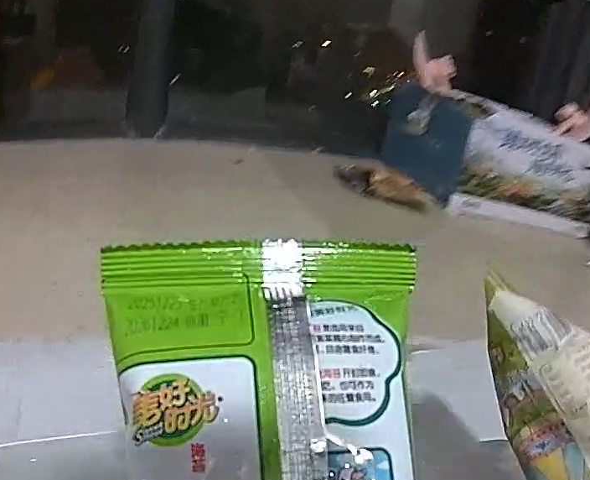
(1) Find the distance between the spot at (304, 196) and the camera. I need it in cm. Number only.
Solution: 62.0
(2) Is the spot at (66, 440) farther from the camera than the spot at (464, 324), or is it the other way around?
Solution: spot at (464, 324)
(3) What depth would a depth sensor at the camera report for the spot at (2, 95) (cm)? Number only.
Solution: 70.3
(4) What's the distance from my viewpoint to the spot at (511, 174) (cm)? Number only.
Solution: 69.4
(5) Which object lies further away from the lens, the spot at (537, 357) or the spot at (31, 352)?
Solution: spot at (31, 352)
